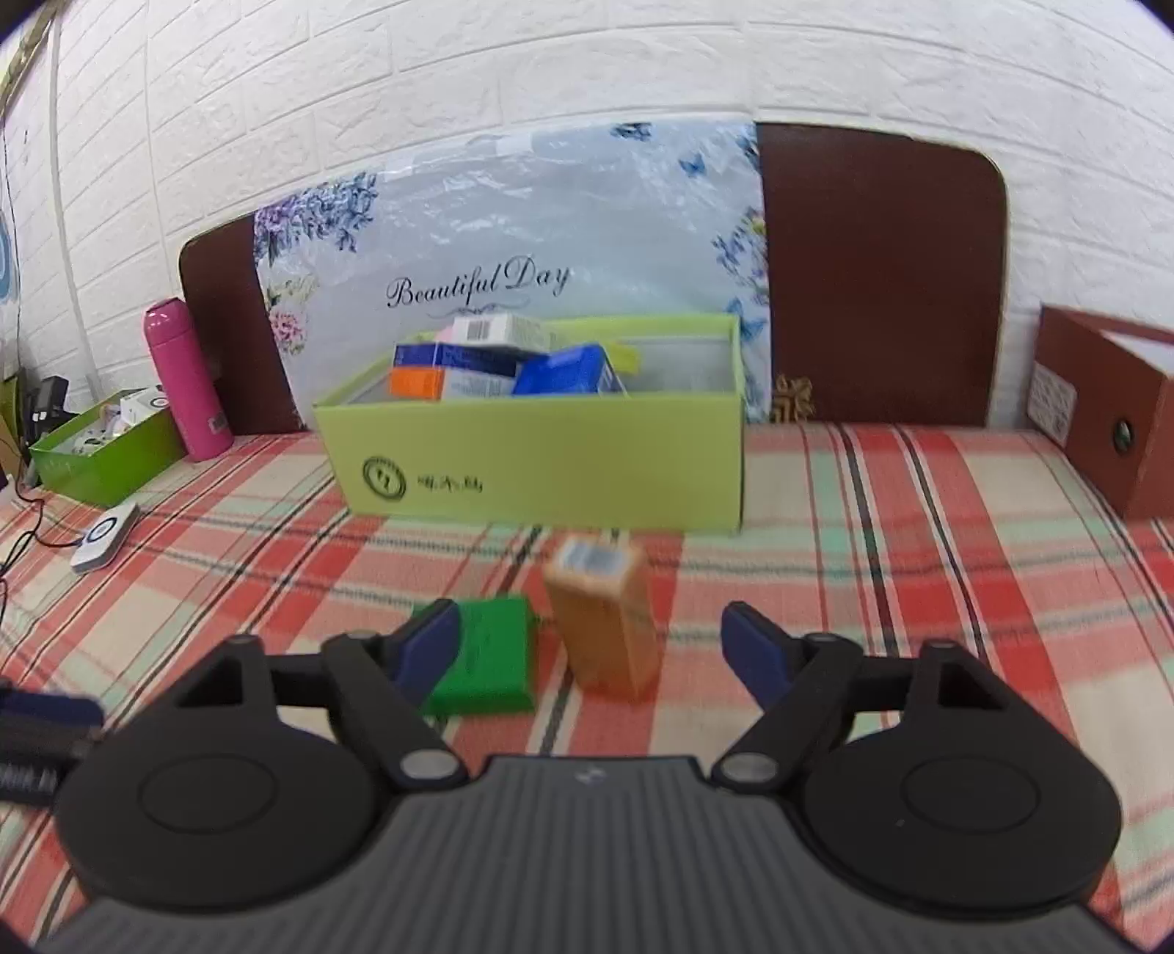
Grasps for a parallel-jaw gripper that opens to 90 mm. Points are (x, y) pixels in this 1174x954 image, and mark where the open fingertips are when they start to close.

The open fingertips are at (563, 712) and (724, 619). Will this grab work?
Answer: No

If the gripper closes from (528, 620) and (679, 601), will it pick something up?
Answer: Yes

